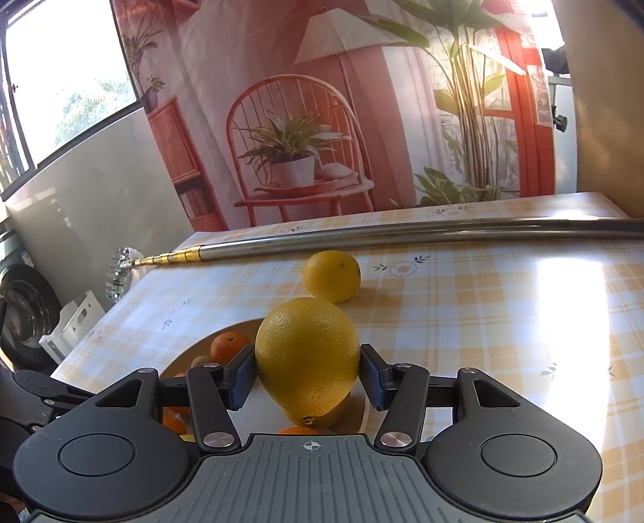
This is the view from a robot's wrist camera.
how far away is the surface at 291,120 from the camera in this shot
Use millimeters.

730 mm

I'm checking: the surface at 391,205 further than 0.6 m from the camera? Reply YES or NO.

YES

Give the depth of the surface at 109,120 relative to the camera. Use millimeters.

1039 mm

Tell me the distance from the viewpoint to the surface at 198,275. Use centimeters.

48.3 cm

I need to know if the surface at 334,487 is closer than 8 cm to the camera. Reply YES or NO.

YES

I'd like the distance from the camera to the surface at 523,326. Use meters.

0.209 m

